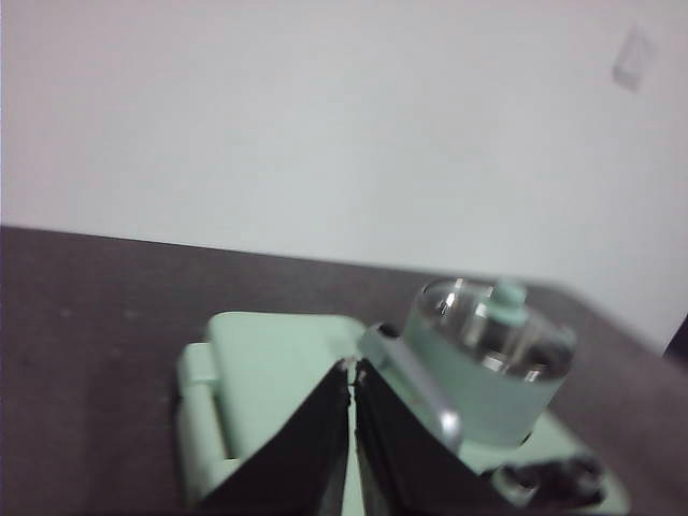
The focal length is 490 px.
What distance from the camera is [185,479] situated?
1.278 feet

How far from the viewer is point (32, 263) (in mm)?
588

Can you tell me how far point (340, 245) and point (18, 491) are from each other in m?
0.60

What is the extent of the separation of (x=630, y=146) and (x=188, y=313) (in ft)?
3.15

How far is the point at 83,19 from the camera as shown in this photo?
575 mm

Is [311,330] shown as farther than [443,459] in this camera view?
Yes

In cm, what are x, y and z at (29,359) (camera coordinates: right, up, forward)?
(-29.8, -9.3, 45.3)

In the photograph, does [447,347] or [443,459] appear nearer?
[443,459]

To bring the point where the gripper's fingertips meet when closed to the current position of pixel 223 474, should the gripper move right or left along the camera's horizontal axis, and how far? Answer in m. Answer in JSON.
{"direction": "left", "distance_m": 0.083}

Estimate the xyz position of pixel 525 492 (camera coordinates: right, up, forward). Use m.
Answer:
(0.134, -0.181, 0.379)

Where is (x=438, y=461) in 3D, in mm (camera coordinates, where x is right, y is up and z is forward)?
(13, -32, 76)

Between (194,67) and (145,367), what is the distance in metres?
0.39

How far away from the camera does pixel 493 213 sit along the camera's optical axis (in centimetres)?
98.3

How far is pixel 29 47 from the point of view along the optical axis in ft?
1.86

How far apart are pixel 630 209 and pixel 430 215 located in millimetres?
550

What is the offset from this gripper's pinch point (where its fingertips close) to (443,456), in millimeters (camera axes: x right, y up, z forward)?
(14, -2, -45)

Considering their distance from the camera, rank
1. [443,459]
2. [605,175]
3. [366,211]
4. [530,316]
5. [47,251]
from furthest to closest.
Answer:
[605,175], [366,211], [47,251], [530,316], [443,459]

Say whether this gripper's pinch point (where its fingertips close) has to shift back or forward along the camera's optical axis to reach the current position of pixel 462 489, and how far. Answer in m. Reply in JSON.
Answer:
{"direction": "back", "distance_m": 0.053}

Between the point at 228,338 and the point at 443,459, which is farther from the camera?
the point at 228,338

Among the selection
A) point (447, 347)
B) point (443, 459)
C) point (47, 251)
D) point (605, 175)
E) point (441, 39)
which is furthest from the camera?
point (605, 175)

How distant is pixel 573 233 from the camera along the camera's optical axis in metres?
1.11

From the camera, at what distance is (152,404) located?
17.71 inches

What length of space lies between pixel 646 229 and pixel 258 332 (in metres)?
1.12

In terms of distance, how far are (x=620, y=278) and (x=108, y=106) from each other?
1217 mm

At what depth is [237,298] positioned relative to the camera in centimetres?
66.3

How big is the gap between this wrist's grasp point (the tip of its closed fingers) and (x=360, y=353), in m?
0.36

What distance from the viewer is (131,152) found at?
665 millimetres
